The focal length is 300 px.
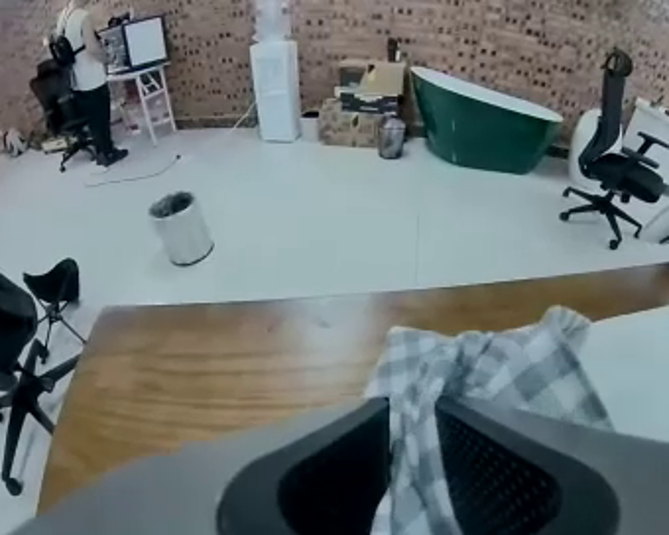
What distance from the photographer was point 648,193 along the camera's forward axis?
1.161m

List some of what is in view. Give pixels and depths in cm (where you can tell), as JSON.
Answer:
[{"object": "checked pillowcase", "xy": [465, 386]}, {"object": "worktop", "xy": [207, 353], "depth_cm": 35.8}]

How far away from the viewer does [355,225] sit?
1697 mm

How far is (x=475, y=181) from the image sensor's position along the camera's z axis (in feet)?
6.646

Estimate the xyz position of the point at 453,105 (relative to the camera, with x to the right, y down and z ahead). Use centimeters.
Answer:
(82.5, -121.4, 191.2)

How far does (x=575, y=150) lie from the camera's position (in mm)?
2003

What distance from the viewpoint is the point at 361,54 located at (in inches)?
92.03

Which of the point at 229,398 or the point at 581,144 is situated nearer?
the point at 229,398

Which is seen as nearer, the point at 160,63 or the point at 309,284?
the point at 309,284

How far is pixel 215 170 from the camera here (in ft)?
7.597

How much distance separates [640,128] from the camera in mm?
1830

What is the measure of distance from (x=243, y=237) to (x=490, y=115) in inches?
74.37

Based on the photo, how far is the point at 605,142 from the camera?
4.377ft

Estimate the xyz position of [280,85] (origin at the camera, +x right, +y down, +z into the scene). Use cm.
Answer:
(-50.5, -148.6, 230.3)

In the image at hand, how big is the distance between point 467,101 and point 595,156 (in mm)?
992

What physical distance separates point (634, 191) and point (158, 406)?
7.565 feet

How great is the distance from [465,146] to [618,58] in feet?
4.189

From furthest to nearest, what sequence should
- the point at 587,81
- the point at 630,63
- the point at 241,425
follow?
the point at 587,81
the point at 630,63
the point at 241,425
